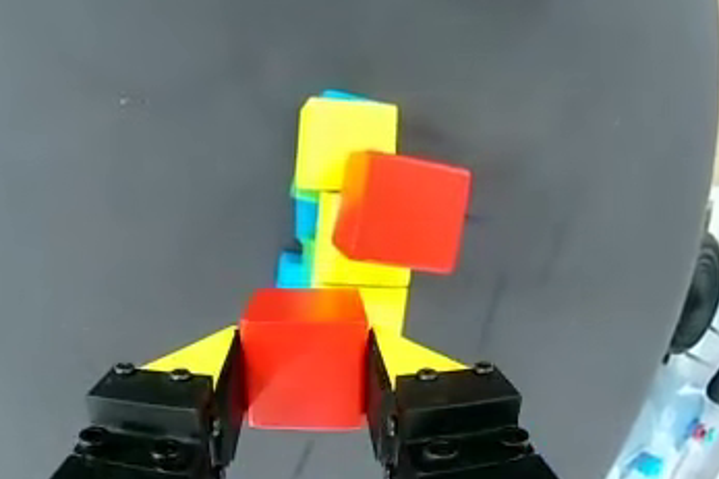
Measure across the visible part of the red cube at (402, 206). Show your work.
True size ≈ 2.9 cm
Opposite edges: (392, 264), (411, 157)
Size in the image = √((411 − 392)² + (264 − 157)²) = 109 px
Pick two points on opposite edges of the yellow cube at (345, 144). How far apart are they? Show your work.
True size ≈ 3.2 cm
Opposite edges: (299, 144), (396, 144)
Size in the image = 396 − 299 = 97 px
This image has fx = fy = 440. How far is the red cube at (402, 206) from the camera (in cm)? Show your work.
Distance = focal length × true size / size in the image = 440 × 2.9 / 109 = 11.7 cm
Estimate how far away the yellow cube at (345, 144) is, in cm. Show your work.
Distance = focal length × true size / size in the image = 440 × 3.2 / 97 = 14.5 cm
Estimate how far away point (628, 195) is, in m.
0.25
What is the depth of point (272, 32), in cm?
22.6
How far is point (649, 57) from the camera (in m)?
0.26
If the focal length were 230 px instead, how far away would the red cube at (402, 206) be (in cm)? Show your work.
Distance = focal length × true size / size in the image = 230 × 2.9 / 109 = 6.1 cm
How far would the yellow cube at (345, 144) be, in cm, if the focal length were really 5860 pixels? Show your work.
Distance = focal length × true size / size in the image = 5860 × 3.2 / 97 = 193.3 cm
